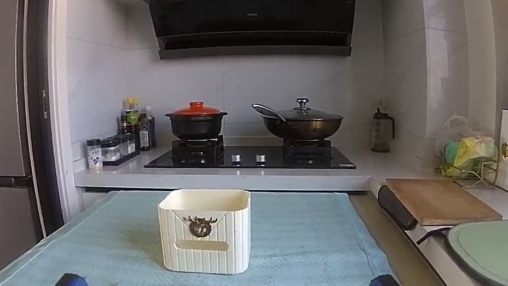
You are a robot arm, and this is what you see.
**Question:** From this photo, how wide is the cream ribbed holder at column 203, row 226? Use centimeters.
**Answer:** Around 16.2 cm

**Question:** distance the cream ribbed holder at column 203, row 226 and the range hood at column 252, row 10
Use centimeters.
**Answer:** Around 107.7 cm

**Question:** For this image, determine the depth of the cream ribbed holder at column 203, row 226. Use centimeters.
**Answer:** Around 58.1 cm

